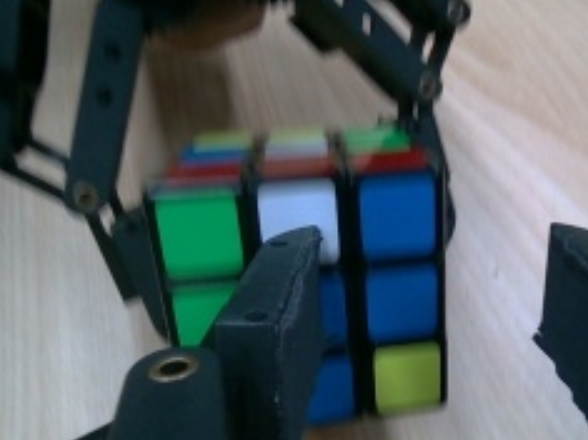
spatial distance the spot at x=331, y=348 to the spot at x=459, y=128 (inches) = 5.0
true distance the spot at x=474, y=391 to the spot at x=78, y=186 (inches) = 4.6
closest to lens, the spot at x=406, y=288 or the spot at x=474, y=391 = spot at x=406, y=288
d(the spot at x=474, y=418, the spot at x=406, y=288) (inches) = 2.1
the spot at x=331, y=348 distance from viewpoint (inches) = 4.8
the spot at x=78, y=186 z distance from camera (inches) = 5.3
